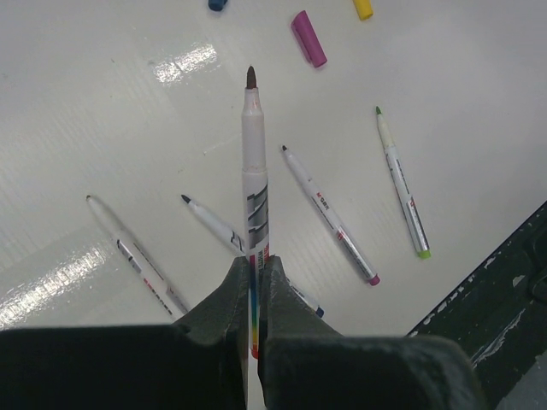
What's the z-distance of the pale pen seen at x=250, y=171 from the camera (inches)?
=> 4.6 inches
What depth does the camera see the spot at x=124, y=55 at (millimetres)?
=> 219 millimetres
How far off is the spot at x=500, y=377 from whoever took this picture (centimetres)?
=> 30.7 centimetres
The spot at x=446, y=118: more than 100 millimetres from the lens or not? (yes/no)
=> Yes
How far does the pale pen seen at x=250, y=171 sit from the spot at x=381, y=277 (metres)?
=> 0.197 metres
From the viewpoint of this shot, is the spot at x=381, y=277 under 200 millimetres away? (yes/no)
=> No
